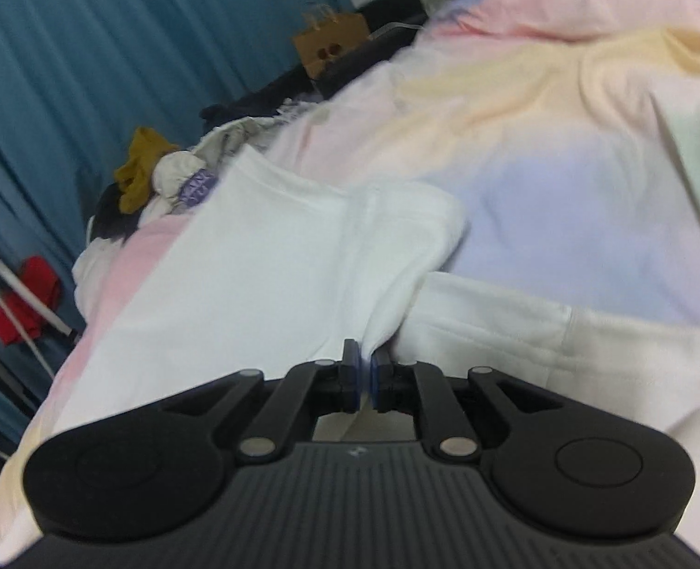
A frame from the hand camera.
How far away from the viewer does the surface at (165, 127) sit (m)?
around 1.151 m
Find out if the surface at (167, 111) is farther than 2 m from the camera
no
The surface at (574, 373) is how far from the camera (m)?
around 0.099 m
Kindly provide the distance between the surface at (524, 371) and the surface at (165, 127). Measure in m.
around 1.479 m
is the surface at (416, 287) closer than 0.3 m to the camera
yes
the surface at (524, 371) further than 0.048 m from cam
yes
